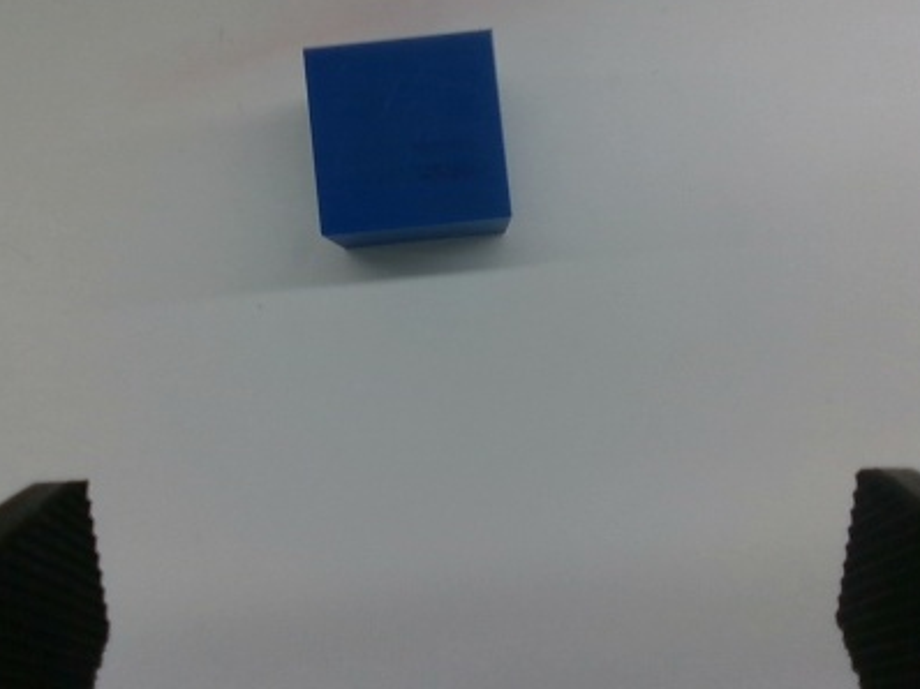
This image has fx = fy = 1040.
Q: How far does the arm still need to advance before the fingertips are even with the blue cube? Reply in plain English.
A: Close to 16.4 cm.
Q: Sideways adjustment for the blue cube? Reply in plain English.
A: It's 1.5 cm to the left.
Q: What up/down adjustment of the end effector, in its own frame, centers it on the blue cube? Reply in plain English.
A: That's 2.4 cm up, gripper frame.
